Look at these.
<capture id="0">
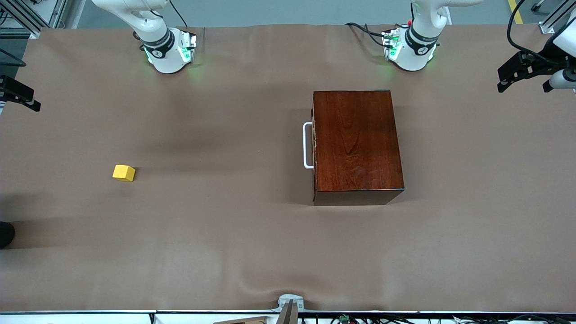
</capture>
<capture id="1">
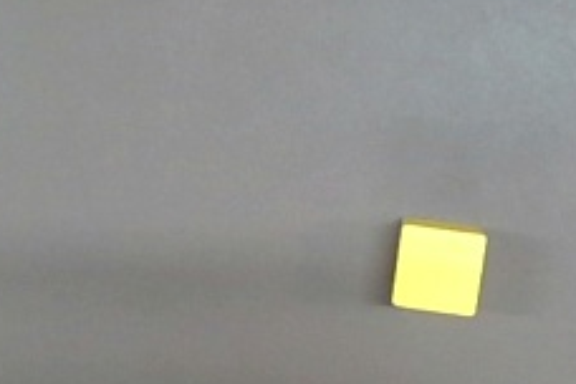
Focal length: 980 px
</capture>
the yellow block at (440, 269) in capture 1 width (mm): 55
